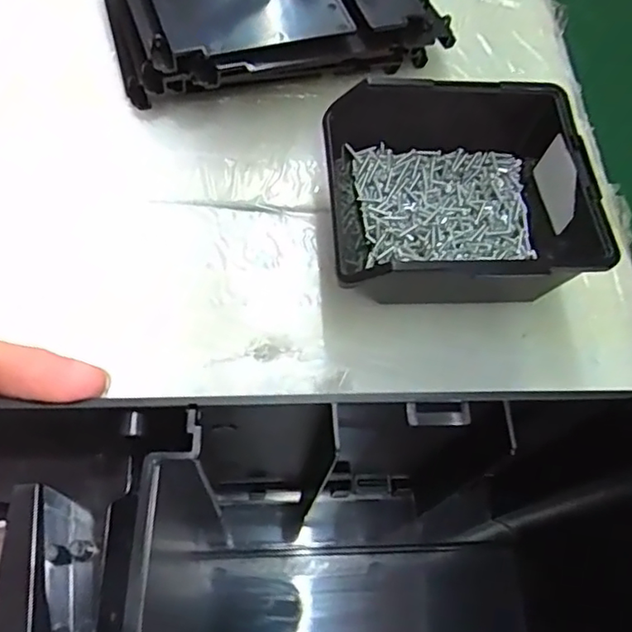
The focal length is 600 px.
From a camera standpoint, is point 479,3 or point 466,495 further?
point 479,3

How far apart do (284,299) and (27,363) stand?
0.596 ft

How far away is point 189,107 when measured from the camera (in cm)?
38.6

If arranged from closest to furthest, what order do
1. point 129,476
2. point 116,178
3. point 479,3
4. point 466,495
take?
point 129,476
point 466,495
point 116,178
point 479,3

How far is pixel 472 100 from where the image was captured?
334mm

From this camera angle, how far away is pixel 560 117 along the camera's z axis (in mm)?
323

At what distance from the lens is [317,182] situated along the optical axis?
14.38 inches

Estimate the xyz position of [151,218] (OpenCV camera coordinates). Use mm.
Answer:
(-96, -57, 352)

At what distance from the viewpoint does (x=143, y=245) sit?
0.35 m

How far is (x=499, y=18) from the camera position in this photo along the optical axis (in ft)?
1.51

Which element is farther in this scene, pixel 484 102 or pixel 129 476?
pixel 484 102

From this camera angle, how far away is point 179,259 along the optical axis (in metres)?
0.34

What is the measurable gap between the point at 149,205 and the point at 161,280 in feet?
0.17

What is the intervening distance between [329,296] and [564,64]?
10.57 inches

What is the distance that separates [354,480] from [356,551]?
0.103ft

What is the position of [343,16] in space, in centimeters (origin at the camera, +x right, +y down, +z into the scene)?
(1.7, -18.5, 37.3)

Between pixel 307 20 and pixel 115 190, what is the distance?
16.0 cm

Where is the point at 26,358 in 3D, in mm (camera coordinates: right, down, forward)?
(-78, 11, 161)

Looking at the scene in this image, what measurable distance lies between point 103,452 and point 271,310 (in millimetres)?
150

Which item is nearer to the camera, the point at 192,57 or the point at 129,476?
the point at 129,476

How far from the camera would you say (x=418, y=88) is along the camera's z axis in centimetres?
32.6

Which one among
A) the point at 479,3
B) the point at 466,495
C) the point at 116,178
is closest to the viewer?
the point at 466,495

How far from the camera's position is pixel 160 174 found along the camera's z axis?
36.1 centimetres
